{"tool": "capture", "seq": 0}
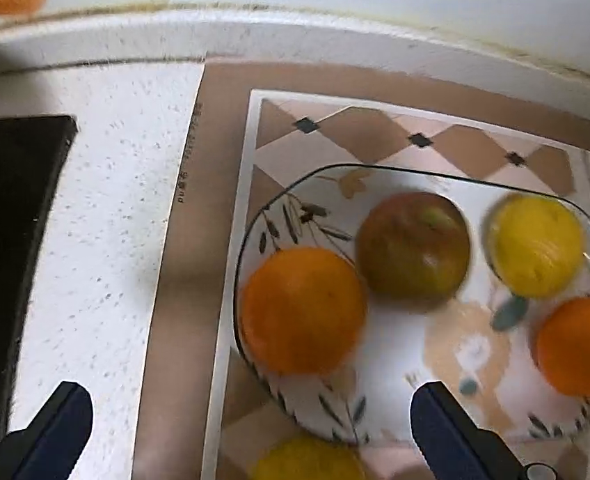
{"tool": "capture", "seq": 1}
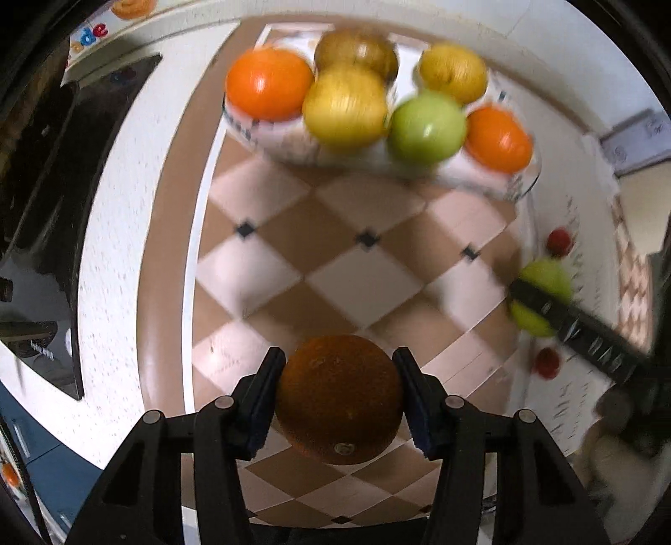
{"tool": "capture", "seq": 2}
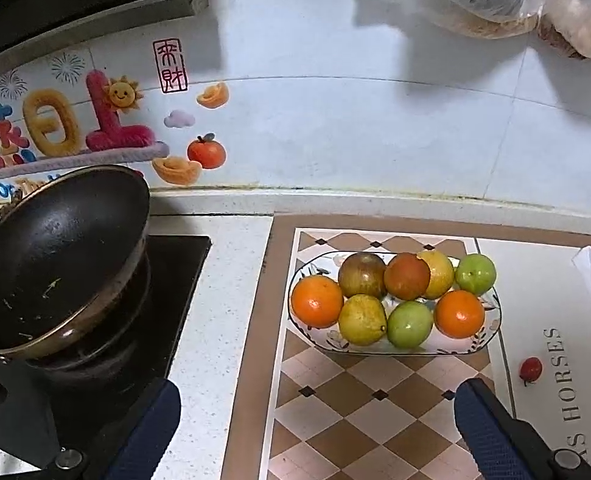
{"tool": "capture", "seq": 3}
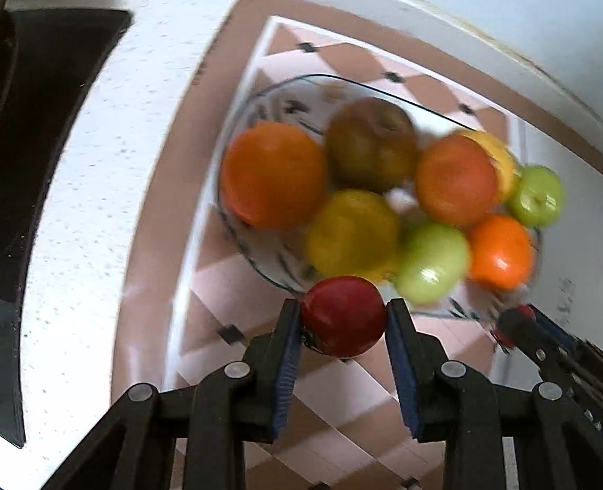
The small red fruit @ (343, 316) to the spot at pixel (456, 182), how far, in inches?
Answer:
3.9in or so.
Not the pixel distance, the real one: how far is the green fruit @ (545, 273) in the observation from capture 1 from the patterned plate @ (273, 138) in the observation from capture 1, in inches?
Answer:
Close to 8.3in.
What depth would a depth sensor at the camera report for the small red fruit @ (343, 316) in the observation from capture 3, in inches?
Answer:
Depth: 4.4in.
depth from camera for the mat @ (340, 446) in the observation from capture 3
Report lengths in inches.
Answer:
8.5in or so.
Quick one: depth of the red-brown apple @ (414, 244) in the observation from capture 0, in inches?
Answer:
Depth: 7.8in.
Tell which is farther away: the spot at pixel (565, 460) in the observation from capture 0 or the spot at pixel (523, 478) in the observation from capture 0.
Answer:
The spot at pixel (565, 460) in the observation from capture 0 is farther.
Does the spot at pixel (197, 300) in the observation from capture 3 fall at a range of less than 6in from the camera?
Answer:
No
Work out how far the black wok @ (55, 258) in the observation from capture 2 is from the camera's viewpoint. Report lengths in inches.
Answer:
Its depth is about 18.8in.
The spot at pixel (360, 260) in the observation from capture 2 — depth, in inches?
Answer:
It's roughly 17.6in from the lens.
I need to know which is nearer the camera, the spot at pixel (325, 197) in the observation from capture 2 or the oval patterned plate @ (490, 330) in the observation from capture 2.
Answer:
Looks like the oval patterned plate @ (490, 330) in the observation from capture 2.
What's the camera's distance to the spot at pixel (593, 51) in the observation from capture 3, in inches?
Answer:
Roughly 7.3in.
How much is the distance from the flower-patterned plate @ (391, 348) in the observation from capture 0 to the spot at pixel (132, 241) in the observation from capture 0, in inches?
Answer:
It comes to 6.7in.
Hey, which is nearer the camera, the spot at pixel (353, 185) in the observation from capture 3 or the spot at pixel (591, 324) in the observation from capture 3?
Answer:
It's the spot at pixel (353, 185) in the observation from capture 3.
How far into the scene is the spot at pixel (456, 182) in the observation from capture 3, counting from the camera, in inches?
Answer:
Roughly 6.2in.
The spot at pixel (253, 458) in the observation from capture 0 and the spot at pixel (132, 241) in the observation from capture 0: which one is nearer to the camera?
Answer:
Closer: the spot at pixel (253, 458) in the observation from capture 0
